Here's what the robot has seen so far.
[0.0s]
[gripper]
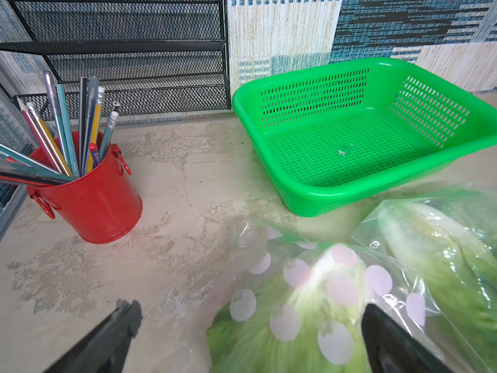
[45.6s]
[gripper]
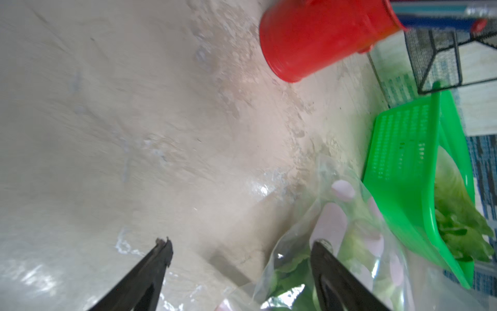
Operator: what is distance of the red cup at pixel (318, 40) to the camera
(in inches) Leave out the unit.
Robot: 6.4
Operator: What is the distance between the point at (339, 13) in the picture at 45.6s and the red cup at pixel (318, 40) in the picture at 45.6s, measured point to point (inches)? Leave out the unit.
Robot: 1.1
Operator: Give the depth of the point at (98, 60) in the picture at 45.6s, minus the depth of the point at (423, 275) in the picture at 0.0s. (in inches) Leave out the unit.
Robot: -4.5
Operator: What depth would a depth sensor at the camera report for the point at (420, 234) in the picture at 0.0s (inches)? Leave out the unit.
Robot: 10.1
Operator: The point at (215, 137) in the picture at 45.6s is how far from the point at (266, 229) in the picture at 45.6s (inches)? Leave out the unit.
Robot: 4.5
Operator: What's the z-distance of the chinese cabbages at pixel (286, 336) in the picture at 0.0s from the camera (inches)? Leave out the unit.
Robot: 7.0
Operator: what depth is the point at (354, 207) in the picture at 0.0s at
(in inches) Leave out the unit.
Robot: 14.1
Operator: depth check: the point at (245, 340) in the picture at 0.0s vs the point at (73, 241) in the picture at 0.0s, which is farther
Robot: point at (73, 241) in the picture at 0.0s
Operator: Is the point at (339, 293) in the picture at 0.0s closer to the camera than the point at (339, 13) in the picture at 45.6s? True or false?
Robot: false
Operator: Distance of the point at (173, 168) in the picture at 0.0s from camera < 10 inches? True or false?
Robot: false
